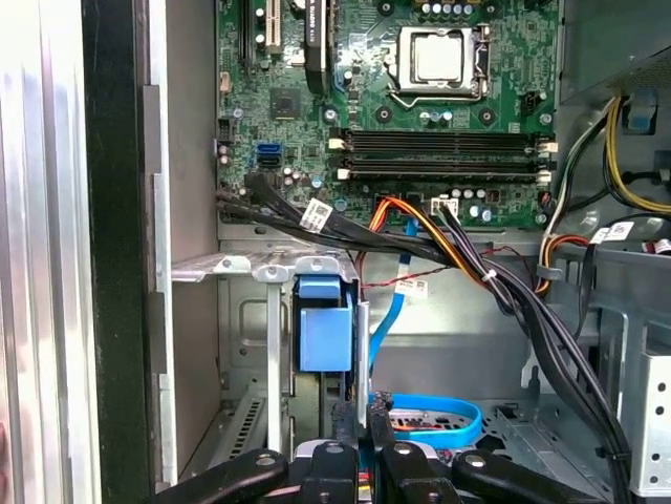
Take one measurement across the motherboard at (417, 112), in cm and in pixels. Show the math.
Real span: about 24.3 cm
Opposite edges: (218, 111), (554, 114)
Span in pixels = sqrt((554 - 218)^2 + (114 - 111)^2) = 336 px
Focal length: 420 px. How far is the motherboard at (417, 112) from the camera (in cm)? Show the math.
Depth = focal length * real span / span in pixels = 420 * 24.3 / 336 = 30.4 cm
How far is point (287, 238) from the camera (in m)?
0.315
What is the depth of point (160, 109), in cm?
15.0
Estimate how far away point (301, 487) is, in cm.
9.4
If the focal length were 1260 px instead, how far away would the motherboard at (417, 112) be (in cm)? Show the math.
Depth = focal length * real span / span in pixels = 1260 * 24.3 / 336 = 91.1 cm
